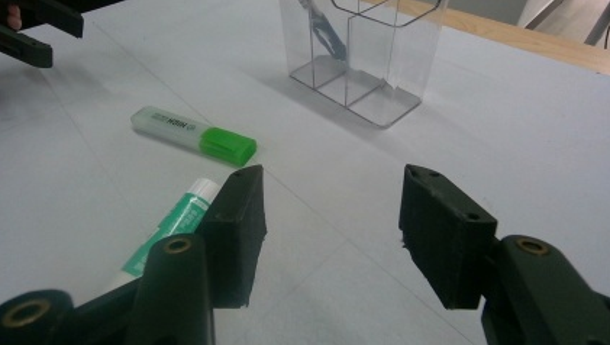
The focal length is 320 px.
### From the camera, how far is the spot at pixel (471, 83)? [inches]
11.7 inches

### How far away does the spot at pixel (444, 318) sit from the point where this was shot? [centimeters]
16.3 centimeters

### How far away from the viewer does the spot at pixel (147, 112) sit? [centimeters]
27.5 centimeters

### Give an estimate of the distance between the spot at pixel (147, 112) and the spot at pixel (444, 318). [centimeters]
27.1 centimeters

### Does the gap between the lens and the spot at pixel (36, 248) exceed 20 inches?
no

